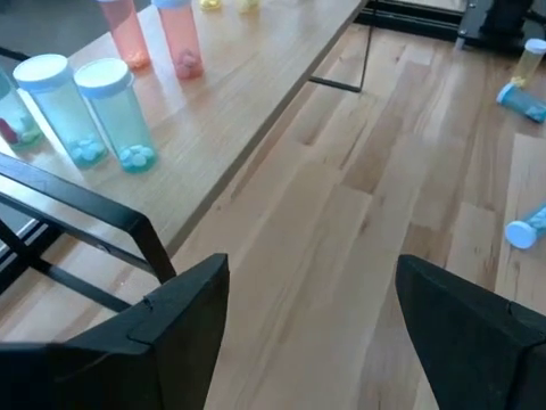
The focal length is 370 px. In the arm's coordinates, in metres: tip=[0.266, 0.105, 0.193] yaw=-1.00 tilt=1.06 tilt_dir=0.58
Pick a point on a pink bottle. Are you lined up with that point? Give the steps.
Pink bottle: pixel (191, 63)
Spot straight below the gripper: below the image
Gap right in the image: about -0.083 m
Gap up in the image: about 0.207 m
Image right, in the arm's axes = (cos(yaw), sin(yaw)) = (cos(-1.00), sin(-1.00)) = (0.540, -0.841)
Image up, in the arm's axes = (-sin(yaw), cos(yaw)) = (0.841, 0.540)
Move = gap right * image right + gap up * image up = -0.083 * (0.540, -0.841) + 0.207 * (0.841, 0.540) = (0.129, 0.182) m
Goal = tip + move = (0.266, 0.105) + (0.129, 0.182) = (0.395, 0.287) m
Length of the move = sqrt(0.129^2 + 0.182^2) = 0.223 m
Lined up (within 0.02 m)? 0.223 >= 0.02, so no
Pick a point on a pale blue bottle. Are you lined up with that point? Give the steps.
Pale blue bottle: pixel (530, 228)
Spot straight below the gripper: below the image
Gap right in the image: about 0.211 m
Gap up in the image: about 0.149 m
Image right, in the arm's axes = (cos(yaw), sin(yaw)) = (cos(-1.00), sin(-1.00)) = (0.540, -0.841)
Image up, in the arm's axes = (-sin(yaw), cos(yaw)) = (0.841, 0.540)
Move = gap right * image right + gap up * image up = 0.211 * (0.540, -0.841) + 0.149 * (0.841, 0.540) = (0.239, -0.097) m
Goal = tip + move = (0.266, 0.105) + (0.239, -0.097) = (0.505, 0.008) m
Length of the move = sqrt(0.239^2 + (-0.097)^2) = 0.258 m
Lined up (within 0.02 m)? 0.258 >= 0.02, so no
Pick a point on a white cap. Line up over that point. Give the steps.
White cap: pixel (104, 79)
Spot straight below the gripper: below the image
Gap right in the image: about -0.105 m
Gap up in the image: about 0.116 m
Image right, in the arm's axes = (cos(yaw), sin(yaw)) = (cos(-1.00), sin(-1.00)) = (0.540, -0.841)
Image up, in the arm's axes = (-sin(yaw), cos(yaw)) = (0.841, 0.540)
Move = gap right * image right + gap up * image up = -0.105 * (0.540, -0.841) + 0.116 * (0.841, 0.540) = (0.041, 0.151) m
Goal = tip + move = (0.266, 0.105) + (0.041, 0.151) = (0.307, 0.256) m
Length of the move = sqrt(0.041^2 + 0.151^2) = 0.156 m
Lined up already (within 0.02 m)? 0.156 >= 0.02, so no
